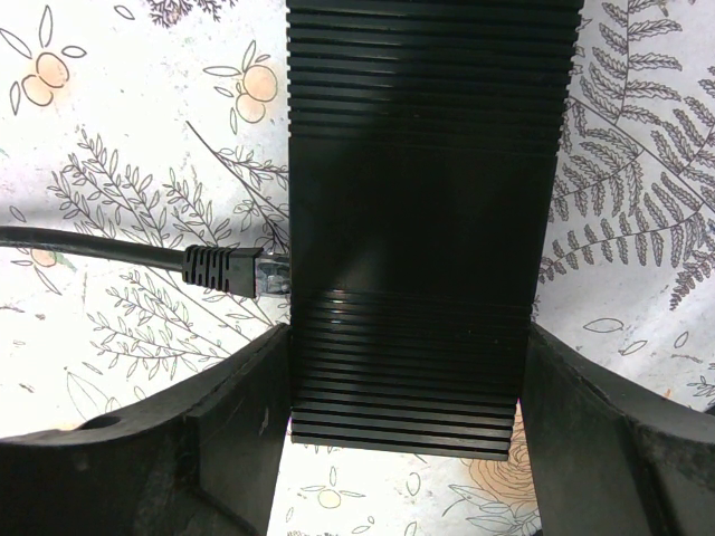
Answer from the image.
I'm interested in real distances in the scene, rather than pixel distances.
[request] From the spot at (371, 280), how far is the spot at (59, 218)? Answer in a sentence.
[reply] Between the spot at (371, 280) and the spot at (59, 218), the distance is 4.2 in.
[request] Is the spot at (371, 280) at a shallower depth than the spot at (485, 57)? (yes/no)
[reply] no
[request] Depth to the spot at (698, 231), please. Answer in a sentence.
[reply] In camera coordinates, the spot at (698, 231) has a depth of 5.3 in.
